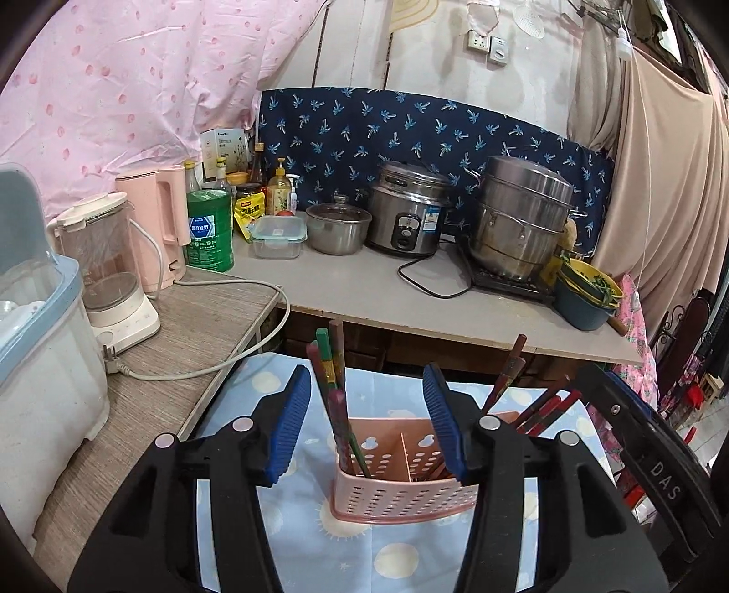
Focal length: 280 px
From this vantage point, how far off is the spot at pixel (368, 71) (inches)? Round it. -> around 33 in
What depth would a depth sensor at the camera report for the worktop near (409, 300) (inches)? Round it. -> around 25 in
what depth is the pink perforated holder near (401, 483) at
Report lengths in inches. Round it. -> around 7 in
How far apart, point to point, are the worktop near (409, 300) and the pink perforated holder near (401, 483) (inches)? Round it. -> around 19 in
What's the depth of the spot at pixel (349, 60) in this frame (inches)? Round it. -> around 32 in
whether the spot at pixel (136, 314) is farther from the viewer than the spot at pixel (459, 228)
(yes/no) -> no
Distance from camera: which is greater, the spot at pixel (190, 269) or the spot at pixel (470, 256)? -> the spot at pixel (470, 256)
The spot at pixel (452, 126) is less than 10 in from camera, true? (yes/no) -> no
